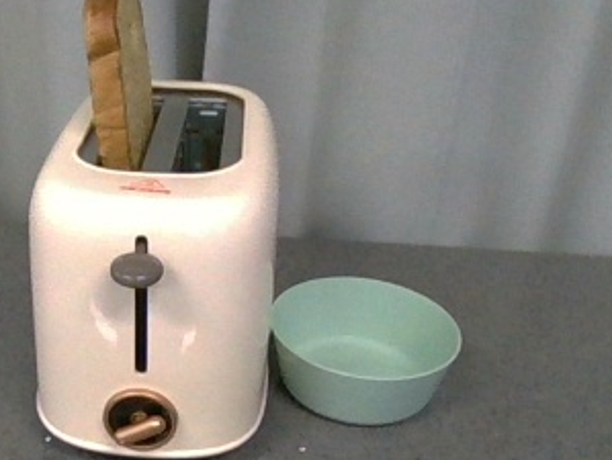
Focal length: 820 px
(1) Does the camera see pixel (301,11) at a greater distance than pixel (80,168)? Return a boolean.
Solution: true
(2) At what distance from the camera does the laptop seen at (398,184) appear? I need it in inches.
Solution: not in frame
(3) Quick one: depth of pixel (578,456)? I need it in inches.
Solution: 19.8
